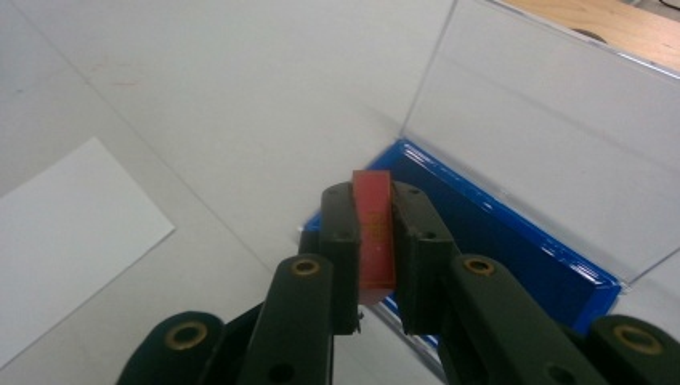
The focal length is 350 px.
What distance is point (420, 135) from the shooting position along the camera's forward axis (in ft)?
0.76

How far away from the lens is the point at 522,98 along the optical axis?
24.4 cm

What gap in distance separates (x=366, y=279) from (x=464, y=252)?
0.10 meters

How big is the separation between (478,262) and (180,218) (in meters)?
0.18

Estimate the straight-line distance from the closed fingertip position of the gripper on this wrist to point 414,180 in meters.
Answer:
0.09

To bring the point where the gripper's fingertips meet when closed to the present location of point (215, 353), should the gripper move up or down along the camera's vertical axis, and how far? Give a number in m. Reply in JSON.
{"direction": "down", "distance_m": 0.017}

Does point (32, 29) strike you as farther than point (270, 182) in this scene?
Yes

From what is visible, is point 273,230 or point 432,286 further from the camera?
point 273,230

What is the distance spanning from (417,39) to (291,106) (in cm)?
12.2

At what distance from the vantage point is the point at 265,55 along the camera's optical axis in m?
0.28

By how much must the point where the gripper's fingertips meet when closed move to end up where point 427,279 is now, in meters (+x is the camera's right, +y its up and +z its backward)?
(0.010, -0.011, 0.036)

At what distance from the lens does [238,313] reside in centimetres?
17.8

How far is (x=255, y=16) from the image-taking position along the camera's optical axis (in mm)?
310

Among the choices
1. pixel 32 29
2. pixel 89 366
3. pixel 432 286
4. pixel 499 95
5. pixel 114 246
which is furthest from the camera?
pixel 32 29

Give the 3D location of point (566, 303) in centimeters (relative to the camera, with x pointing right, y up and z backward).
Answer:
(10.5, -5.1, -15.8)

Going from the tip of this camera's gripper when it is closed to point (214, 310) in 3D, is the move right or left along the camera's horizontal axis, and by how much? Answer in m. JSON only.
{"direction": "left", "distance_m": 0.073}

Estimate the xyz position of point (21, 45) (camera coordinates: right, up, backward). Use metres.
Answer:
(-0.279, 0.130, -0.305)

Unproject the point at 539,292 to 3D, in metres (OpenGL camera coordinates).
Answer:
(0.094, -0.046, -0.161)

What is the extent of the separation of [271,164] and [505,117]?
0.16m

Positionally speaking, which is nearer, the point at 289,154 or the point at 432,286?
the point at 432,286

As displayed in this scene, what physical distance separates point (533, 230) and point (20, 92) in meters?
0.38

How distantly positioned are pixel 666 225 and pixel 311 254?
0.22 metres

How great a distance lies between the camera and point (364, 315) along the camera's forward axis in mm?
175

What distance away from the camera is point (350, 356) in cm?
16.5

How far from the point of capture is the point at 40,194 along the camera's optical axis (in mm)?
223

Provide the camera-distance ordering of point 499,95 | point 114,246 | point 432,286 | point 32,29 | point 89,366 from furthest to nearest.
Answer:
point 32,29
point 499,95
point 114,246
point 89,366
point 432,286

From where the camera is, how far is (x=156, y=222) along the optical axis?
0.681 ft
